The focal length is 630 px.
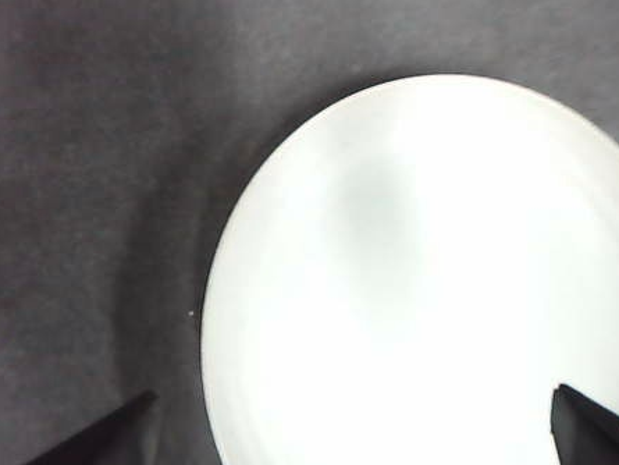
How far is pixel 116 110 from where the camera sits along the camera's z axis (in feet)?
0.805

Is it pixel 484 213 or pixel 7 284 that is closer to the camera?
pixel 7 284

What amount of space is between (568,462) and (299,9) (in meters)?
0.214

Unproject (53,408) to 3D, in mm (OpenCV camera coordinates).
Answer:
(-88, 61, 224)

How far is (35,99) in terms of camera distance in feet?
0.789

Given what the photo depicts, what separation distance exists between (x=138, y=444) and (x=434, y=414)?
15.8 cm

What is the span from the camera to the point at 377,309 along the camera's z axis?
24.8 cm

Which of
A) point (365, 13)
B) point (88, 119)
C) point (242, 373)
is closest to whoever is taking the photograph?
point (242, 373)

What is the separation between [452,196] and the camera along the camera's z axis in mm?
259

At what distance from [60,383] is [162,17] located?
0.466ft

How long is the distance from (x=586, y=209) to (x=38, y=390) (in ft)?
0.730

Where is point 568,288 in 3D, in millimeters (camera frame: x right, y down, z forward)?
(110, 24, 260)

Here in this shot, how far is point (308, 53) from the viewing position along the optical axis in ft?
0.868

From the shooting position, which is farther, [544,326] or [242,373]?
[544,326]

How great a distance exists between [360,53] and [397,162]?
0.053 meters

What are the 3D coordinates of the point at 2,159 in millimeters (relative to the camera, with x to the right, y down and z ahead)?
(-108, -26, 235)

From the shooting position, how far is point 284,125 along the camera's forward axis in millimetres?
258

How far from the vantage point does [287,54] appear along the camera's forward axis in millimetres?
263

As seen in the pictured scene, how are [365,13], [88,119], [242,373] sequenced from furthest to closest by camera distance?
1. [365,13]
2. [88,119]
3. [242,373]

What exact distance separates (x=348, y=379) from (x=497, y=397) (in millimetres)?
62

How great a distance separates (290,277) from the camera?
0.771 ft

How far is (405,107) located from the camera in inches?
9.51

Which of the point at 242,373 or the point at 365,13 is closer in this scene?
the point at 242,373
